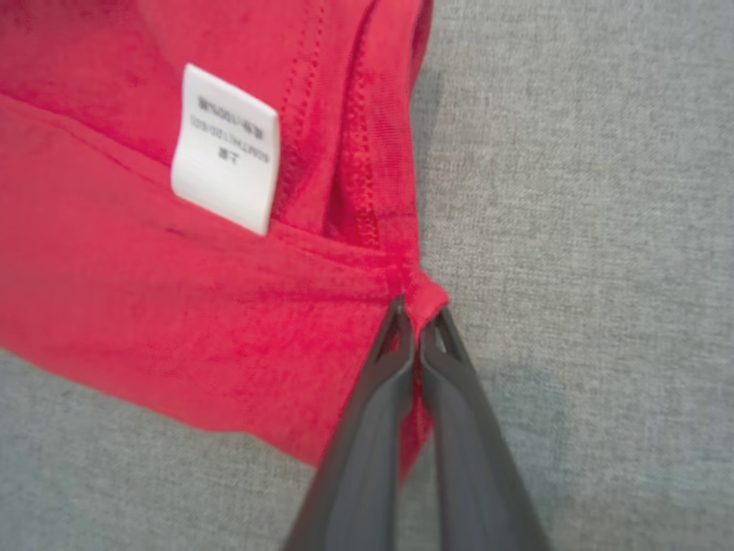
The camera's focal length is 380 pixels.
[request] does the spot at (634, 242) sit closer to the lens than the spot at (26, 237) does
(a) No
(b) Yes
[reply] (b)
[request] For this image, determine the depth of the spot at (97, 146).
(a) 11.8 cm
(b) 21.3 cm
(c) 3.7 cm
(d) 6.6 cm
[reply] (a)
[request] What distance is the spot at (448, 260) from the camera at?
(a) 29.4 cm
(b) 6.3 cm
(c) 10.5 cm
(d) 17.6 cm
[reply] (c)
[request] Depth to the spot at (677, 56), please.
(a) 100.3 cm
(b) 47.0 cm
(c) 22.0 cm
(d) 10.3 cm
[reply] (d)
[request] What's the depth of the spot at (449, 183) in this frame?
(a) 10.9 cm
(b) 19.2 cm
[reply] (a)
[request] does the spot at (480, 278) exceed 5 cm in distance from the camera
(a) Yes
(b) No
[reply] (a)
